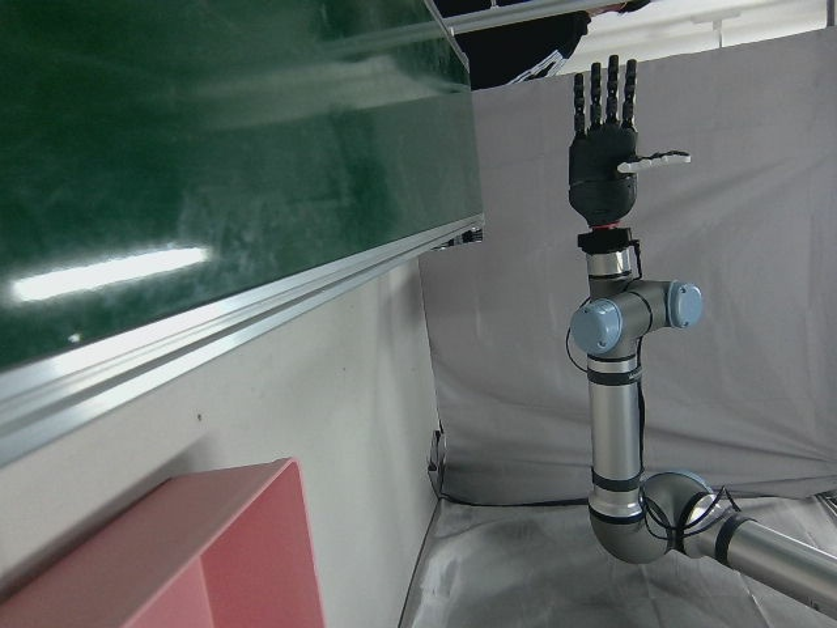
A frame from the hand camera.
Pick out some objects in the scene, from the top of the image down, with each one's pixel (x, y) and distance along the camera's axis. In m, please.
1. green board: [160, 158]; 0.191 m
2. pink box: [226, 548]; 0.511 m

